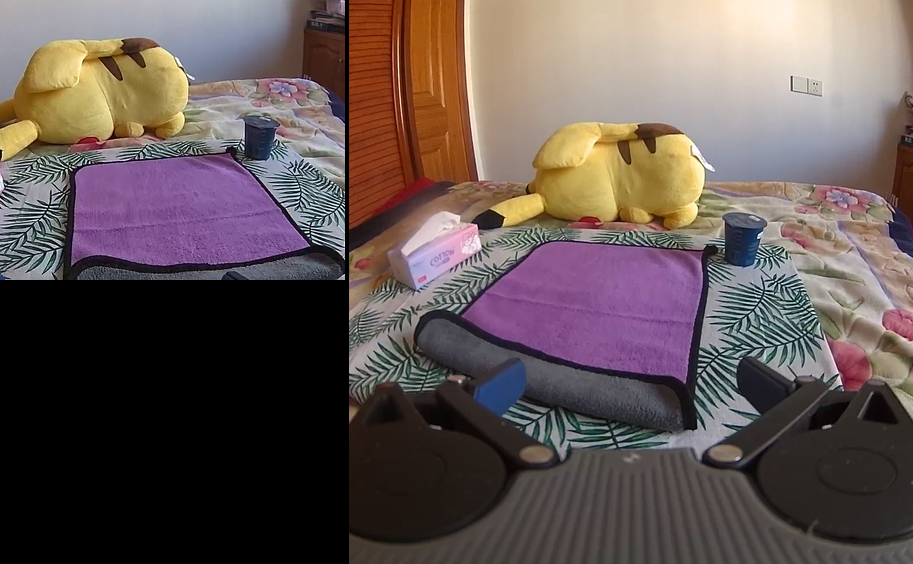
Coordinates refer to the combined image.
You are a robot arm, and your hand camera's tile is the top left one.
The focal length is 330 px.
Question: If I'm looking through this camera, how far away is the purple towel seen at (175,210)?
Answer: 42.0 cm

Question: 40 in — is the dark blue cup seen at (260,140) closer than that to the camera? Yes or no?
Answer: yes

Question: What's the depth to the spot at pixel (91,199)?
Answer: 43.8 cm

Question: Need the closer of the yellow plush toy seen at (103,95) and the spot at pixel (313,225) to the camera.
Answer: the spot at pixel (313,225)

